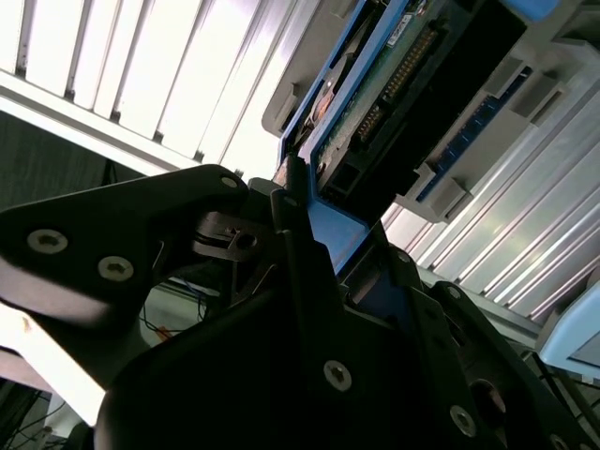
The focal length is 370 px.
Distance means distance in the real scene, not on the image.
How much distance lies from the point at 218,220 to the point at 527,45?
306 millimetres

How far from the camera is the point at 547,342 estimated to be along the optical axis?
42.7 centimetres

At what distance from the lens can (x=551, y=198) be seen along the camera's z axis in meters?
0.371

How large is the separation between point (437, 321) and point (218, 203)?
0.216ft

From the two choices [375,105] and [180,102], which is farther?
[180,102]

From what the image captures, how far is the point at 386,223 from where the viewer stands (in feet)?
1.267

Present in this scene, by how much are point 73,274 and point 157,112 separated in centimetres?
29.5

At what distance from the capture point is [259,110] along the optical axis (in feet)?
1.071

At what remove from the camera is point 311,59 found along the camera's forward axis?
299 mm

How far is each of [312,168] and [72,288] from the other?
102 millimetres

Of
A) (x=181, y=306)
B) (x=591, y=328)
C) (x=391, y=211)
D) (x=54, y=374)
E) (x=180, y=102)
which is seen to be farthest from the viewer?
(x=181, y=306)

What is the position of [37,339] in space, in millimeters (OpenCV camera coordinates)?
(-47, 21, 67)

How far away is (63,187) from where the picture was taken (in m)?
1.261

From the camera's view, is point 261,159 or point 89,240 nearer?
point 89,240

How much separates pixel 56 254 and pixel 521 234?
43.2 centimetres

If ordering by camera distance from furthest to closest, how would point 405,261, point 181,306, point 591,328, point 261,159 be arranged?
point 181,306
point 591,328
point 261,159
point 405,261

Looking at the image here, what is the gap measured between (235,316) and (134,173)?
127.6 centimetres

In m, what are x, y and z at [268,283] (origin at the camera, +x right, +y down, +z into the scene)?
(-0.008, 0.015, 0.093)

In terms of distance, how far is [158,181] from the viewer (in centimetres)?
9.8

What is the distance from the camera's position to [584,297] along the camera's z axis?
0.392 metres

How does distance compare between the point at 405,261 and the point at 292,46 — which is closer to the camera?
the point at 405,261

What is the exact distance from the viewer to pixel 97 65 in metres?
0.306

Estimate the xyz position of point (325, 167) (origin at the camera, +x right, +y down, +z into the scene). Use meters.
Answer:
(0.010, -0.021, 0.142)
